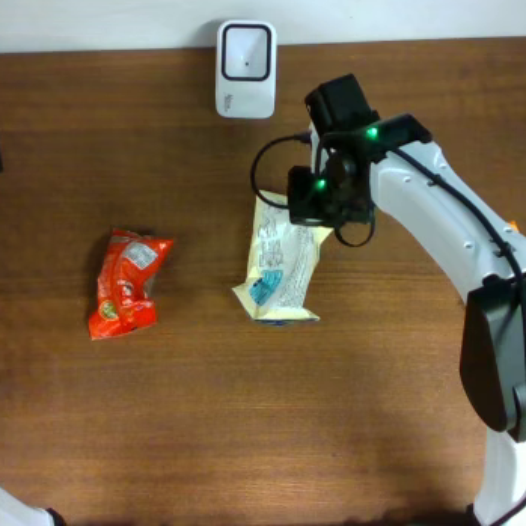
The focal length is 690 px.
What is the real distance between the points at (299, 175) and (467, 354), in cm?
34.5
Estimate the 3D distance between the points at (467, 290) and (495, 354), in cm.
6.2
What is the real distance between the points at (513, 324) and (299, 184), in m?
0.372
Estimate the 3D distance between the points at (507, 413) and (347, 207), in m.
0.328
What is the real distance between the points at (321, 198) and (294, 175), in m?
0.047
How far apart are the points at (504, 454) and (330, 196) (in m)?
0.323
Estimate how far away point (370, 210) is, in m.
0.830
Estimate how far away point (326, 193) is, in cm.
77.4
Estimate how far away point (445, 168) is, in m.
0.600
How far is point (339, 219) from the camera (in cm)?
81.6
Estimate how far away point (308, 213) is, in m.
0.806
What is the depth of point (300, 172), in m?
0.814
